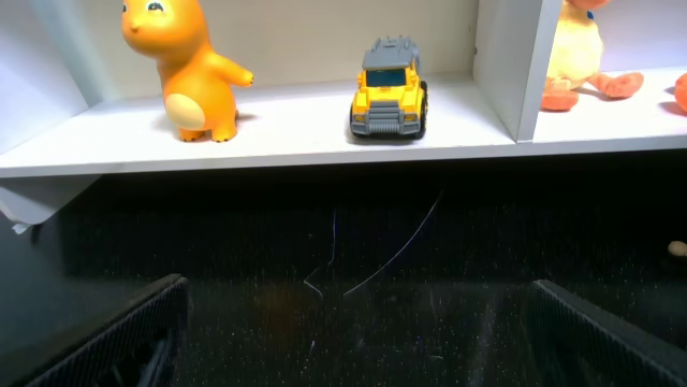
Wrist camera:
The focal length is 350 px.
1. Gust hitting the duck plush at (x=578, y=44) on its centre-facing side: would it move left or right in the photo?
right
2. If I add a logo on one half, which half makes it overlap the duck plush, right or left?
right
